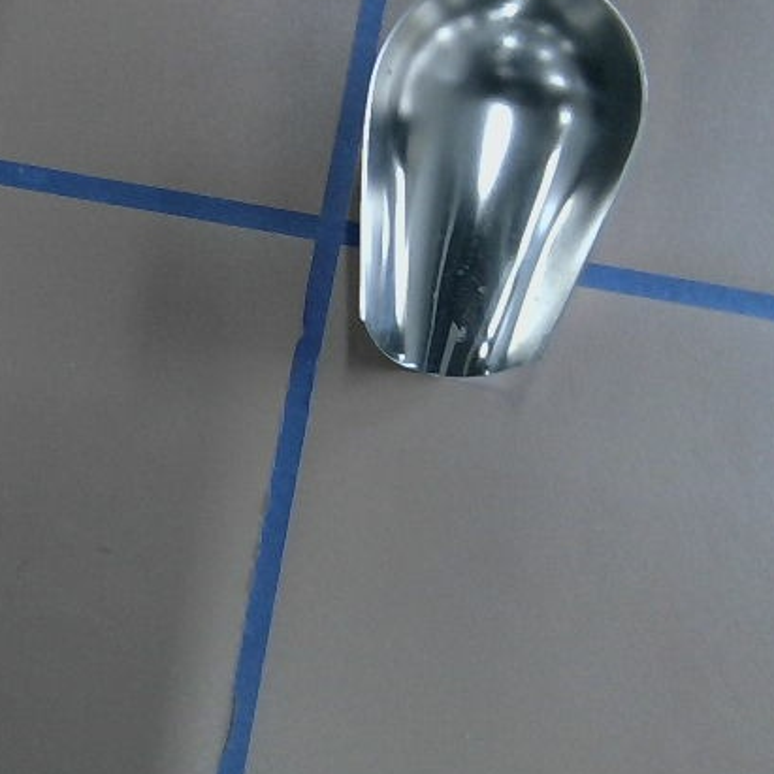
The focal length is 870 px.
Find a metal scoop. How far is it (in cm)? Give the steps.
Position in the image: (507, 95)
Edges: (371, 84), (622, 167)
Size in pixels = sqrt((622 - 371)**2 + (167 - 84)**2) = 264 px
Real size ~ 9.4 cm
Distance from the camera = focal length * real size / size in pixels = 870 * 9.4 / 264 = 31.0 cm
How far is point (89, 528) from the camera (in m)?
0.336
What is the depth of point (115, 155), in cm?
35.1
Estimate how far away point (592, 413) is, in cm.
33.9
